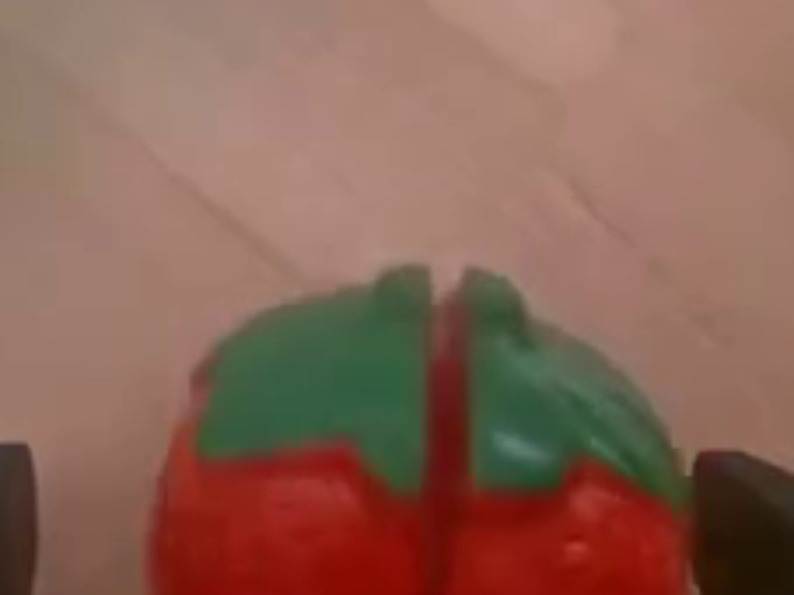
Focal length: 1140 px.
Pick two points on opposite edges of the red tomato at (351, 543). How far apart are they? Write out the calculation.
True size ~ 4.1 cm
Edges: (151, 534), (686, 558)
Size in pixels = sqrt((686 - 151)**2 + (558 - 534)**2) = 536 px
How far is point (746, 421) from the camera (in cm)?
12.2
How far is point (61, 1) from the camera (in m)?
0.128
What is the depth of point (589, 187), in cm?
12.6
